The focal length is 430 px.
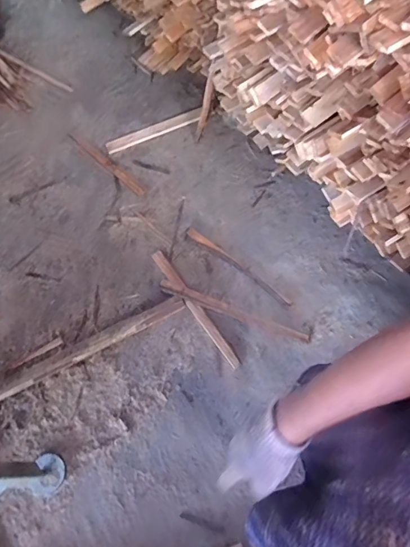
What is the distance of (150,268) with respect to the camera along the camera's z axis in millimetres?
1626

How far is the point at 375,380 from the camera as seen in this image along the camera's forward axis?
1.482ft

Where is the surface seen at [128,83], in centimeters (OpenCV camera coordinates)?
(-36.0, -88.9, 201.8)

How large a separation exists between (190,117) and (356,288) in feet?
3.433

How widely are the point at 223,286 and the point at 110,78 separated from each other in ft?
3.919

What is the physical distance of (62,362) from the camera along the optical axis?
4.907ft

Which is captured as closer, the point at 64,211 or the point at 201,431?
the point at 201,431

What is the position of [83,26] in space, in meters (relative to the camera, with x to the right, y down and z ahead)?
(-0.624, -1.267, 2.214)

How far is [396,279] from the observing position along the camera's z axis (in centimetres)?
154.1

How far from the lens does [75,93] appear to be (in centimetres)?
203.5

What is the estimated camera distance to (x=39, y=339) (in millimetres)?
1559

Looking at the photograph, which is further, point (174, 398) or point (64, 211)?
point (64, 211)

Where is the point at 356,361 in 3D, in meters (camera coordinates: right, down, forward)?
(0.166, 0.096, 0.471)

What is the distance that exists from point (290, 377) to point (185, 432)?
394mm

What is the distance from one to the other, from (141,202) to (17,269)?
553 mm

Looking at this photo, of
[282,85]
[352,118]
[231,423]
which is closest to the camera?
[352,118]

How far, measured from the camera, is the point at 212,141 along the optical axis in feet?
6.228

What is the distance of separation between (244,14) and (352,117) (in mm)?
420

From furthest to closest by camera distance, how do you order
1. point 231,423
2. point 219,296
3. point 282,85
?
point 219,296 > point 231,423 > point 282,85

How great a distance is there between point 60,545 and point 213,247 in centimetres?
108.6

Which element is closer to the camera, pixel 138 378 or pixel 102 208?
pixel 138 378

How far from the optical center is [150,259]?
165.2 centimetres

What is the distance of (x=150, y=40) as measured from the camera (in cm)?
173.9
